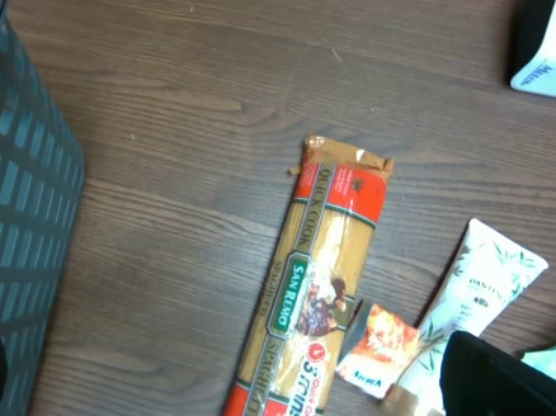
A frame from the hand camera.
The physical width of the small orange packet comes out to 5.8 cm.
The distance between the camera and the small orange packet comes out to 37.2 cm.
